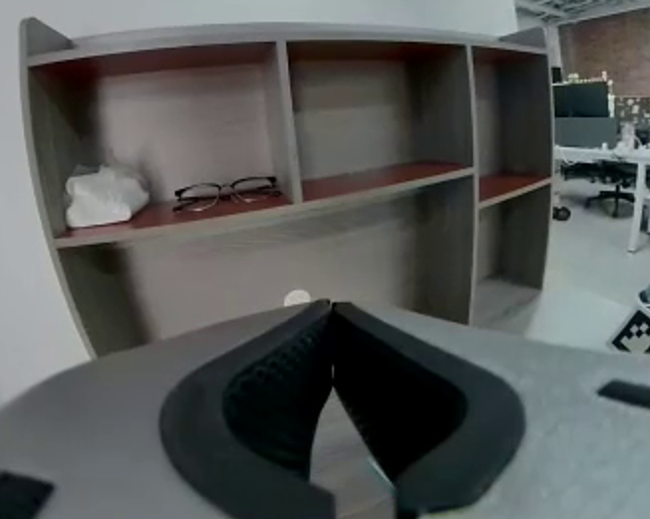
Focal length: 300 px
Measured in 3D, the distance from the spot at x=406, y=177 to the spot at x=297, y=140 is 18.8 centimeters.
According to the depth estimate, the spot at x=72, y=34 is 27.4 centimeters from the camera.
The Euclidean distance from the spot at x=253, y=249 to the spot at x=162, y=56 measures 33.3 centimeters.
